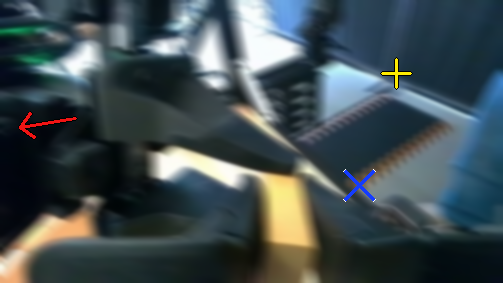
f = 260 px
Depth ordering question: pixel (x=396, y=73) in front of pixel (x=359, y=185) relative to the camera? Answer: no
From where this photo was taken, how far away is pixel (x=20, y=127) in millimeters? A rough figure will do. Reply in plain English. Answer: Maybe 101 mm.
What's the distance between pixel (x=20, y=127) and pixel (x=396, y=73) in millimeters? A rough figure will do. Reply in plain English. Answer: 2295 mm
